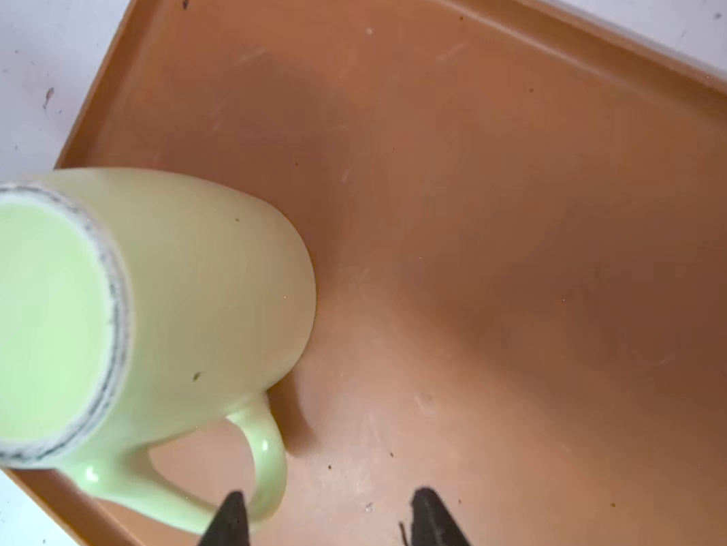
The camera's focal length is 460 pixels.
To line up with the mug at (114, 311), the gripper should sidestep left.
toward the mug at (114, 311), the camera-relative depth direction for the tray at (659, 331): closer
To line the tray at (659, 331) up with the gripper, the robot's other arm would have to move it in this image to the left.
